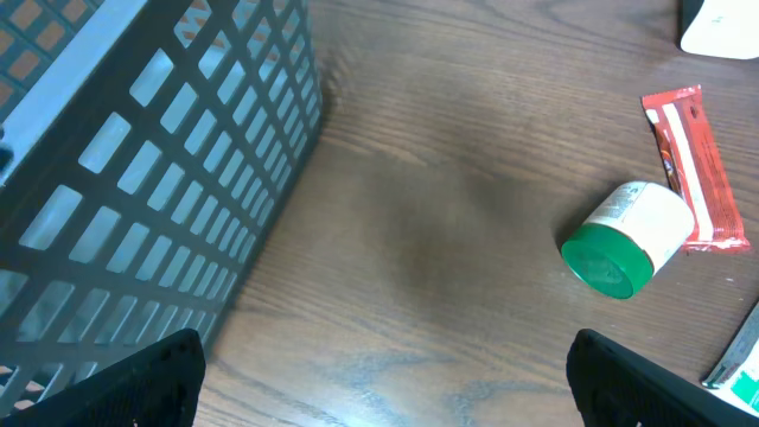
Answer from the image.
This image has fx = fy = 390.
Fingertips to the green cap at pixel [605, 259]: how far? approx. 26.9 centimetres
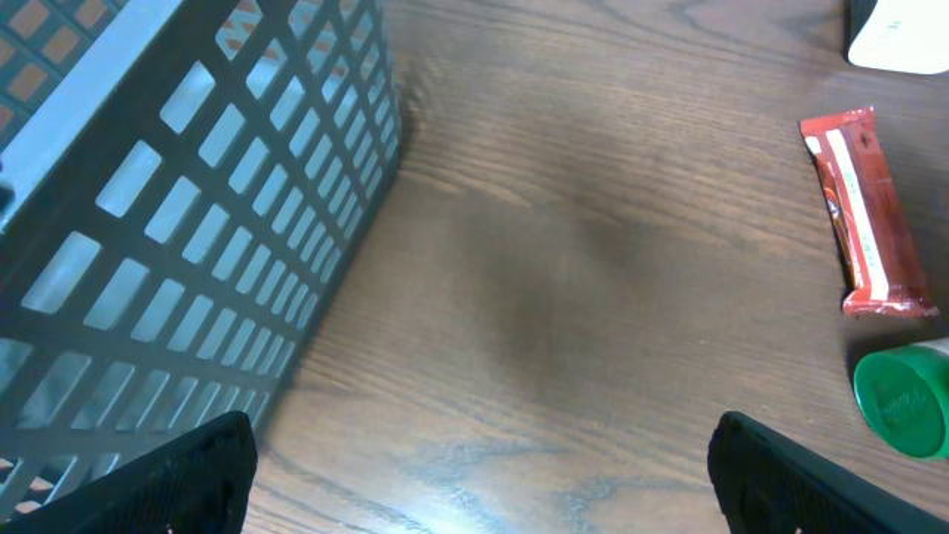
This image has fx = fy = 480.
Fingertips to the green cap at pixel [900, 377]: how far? approx. 32.7 centimetres
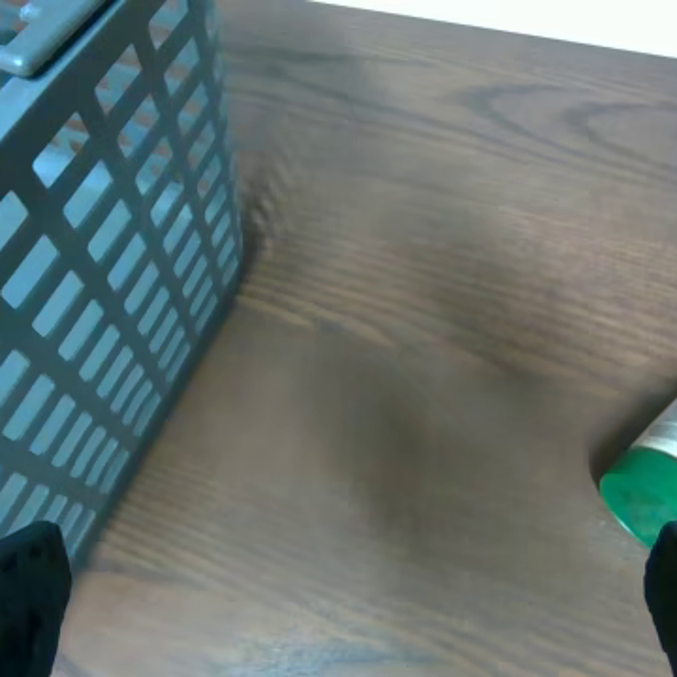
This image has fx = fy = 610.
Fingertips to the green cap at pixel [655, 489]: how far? approx. 27.4 centimetres
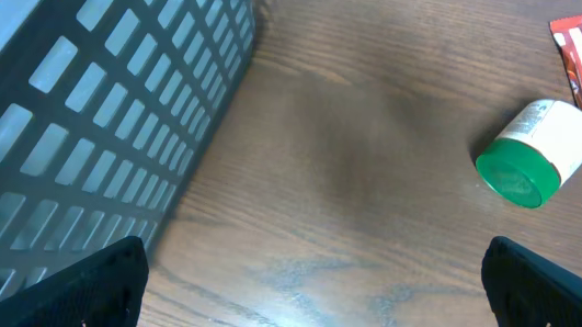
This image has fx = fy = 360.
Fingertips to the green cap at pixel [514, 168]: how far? approx. 26.9 centimetres
